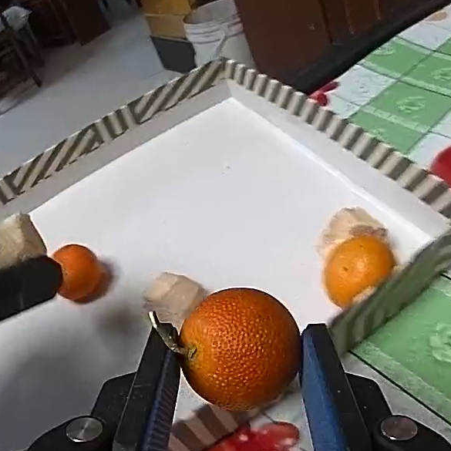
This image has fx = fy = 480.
In a list sorted by decreasing x-coordinate, would an object exactly at the image centre come after or before the beige chunk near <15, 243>?
(A) before (B) after
A
Suppose another picture is butted against this photo's left edge. Is the beige chunk nearer that shared border than the opposite edge?
(A) yes (B) no
A
Which of the orange near <241, 340> or the beige chunk sits with a smaller gap to the image's upper border?
(A) the beige chunk (B) the orange
A
Suppose a sound pulse were emitted from the camera. Which would it hit later, the beige chunk or the orange near <241, 340>?
(A) the beige chunk (B) the orange
A
